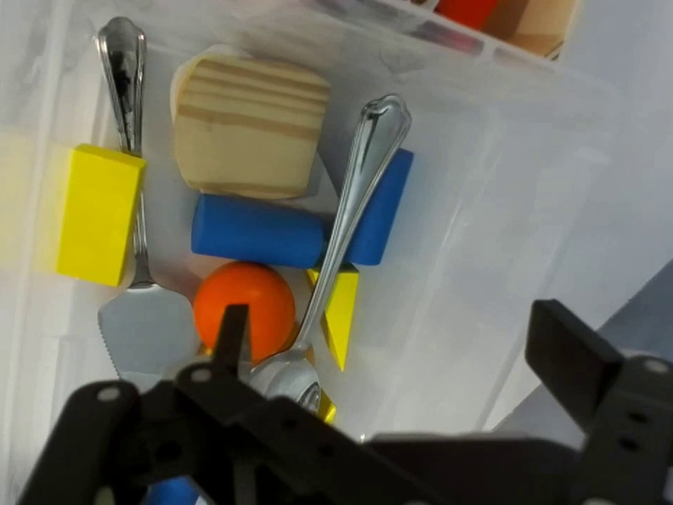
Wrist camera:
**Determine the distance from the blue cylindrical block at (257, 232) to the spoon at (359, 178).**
It comes to 0.058 m.

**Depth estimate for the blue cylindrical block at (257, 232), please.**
Maybe 0.259 m.

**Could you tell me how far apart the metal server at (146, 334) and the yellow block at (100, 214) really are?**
Approximately 0.072 m.

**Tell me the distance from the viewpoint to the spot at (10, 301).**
About 0.249 m from the camera.

